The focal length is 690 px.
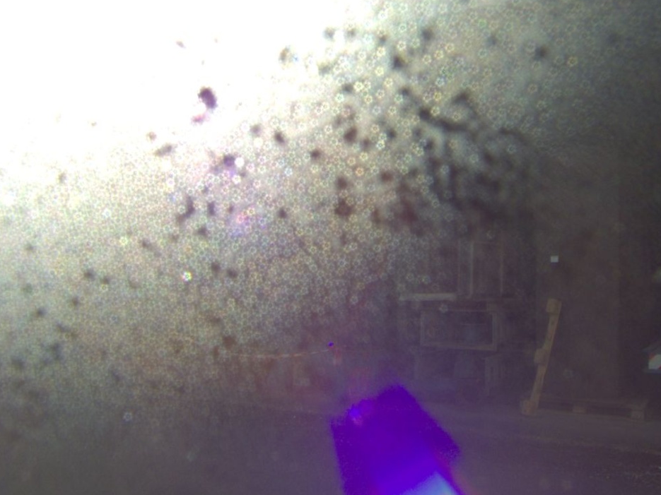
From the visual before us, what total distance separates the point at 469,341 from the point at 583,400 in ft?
4.55

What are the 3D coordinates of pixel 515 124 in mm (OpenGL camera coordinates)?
(3949, 2523, -15265)

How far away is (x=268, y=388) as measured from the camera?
8443 millimetres

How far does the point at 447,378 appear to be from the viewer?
8.37m

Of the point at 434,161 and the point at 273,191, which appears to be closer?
the point at 434,161

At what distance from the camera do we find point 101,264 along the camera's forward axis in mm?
18267

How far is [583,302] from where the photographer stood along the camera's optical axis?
7.23m

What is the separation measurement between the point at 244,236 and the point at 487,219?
886 centimetres

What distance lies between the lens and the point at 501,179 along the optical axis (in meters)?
20.8

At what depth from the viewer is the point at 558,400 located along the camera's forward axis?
7.27 metres

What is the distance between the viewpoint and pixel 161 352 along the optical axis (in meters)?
11.8

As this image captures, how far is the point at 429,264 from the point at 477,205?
38.3ft

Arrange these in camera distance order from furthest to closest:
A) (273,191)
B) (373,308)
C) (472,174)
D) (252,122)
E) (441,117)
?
(273,191)
(472,174)
(252,122)
(441,117)
(373,308)

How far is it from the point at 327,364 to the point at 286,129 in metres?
9.71

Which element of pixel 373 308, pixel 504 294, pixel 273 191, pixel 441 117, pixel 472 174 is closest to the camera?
pixel 504 294

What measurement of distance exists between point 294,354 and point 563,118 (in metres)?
9.00

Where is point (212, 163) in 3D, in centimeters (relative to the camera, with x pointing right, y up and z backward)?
(-352, 239, -2050)

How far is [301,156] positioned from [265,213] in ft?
16.6

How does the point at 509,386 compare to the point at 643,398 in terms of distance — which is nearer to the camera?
the point at 643,398

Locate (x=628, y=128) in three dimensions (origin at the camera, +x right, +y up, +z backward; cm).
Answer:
(641, 246, -1558)

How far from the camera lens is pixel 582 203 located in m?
7.31

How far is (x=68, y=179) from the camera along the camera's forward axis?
23.8 m

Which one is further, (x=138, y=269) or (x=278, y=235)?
(x=278, y=235)
